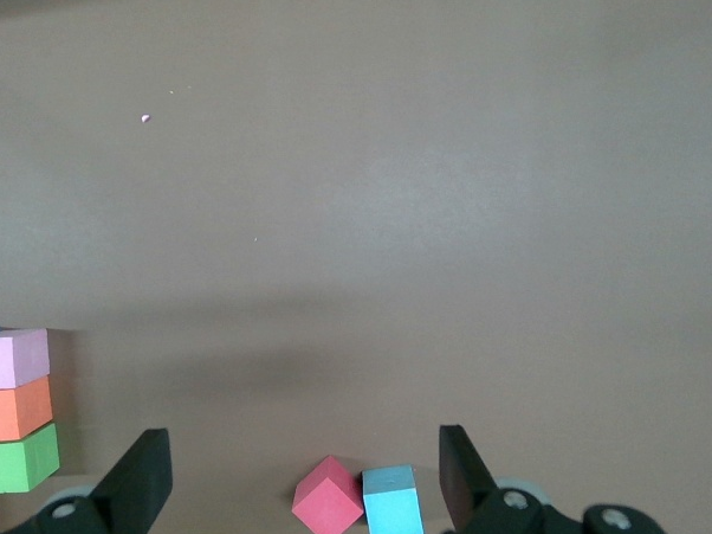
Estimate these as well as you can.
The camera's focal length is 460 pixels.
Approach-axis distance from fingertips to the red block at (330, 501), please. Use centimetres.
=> 33.0 cm
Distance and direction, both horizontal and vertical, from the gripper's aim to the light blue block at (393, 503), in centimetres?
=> right 7.9 cm and down 25.3 cm
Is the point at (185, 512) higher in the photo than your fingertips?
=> no
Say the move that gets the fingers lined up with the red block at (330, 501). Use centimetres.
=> right 0.7 cm and down 24.9 cm
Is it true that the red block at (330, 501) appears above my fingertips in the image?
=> no
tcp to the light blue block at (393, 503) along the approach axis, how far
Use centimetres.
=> 33.0 cm
